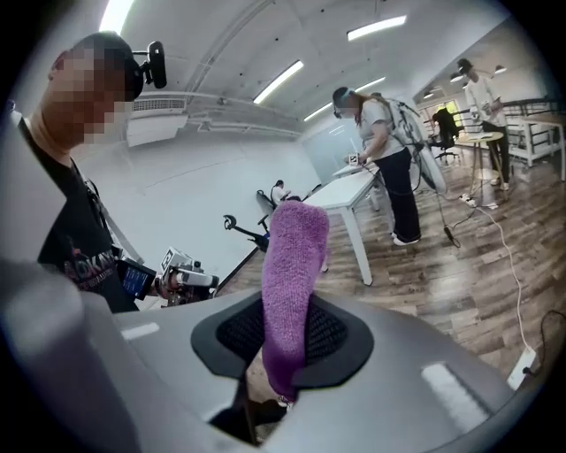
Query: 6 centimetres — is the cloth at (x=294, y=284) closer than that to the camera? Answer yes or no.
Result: no
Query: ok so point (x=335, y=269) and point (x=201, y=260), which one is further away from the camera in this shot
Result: point (x=201, y=260)
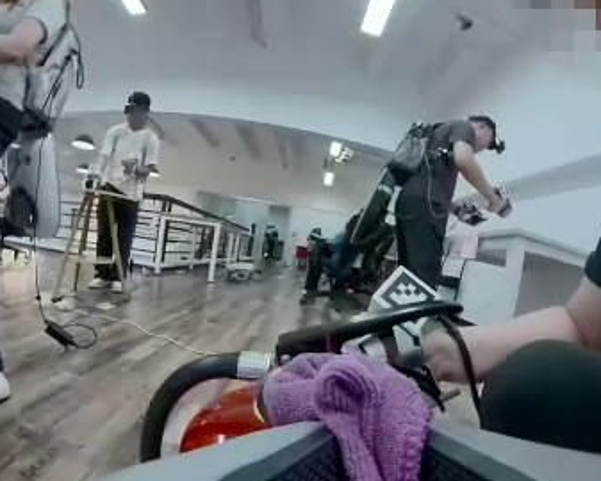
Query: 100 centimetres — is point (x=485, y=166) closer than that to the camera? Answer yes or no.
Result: no
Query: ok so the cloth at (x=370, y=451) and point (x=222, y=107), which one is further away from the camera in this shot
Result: point (x=222, y=107)
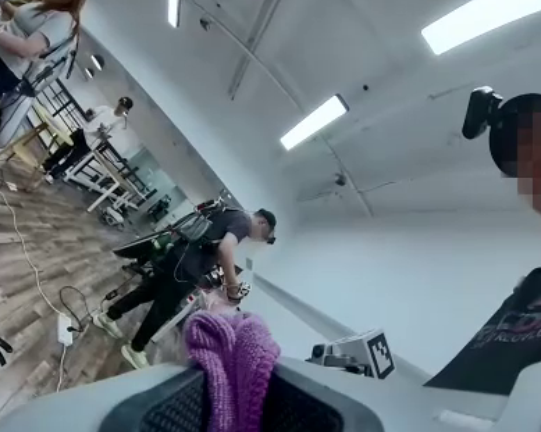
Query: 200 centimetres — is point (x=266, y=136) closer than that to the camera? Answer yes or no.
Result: no
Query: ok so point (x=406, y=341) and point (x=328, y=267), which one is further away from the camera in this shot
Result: point (x=328, y=267)
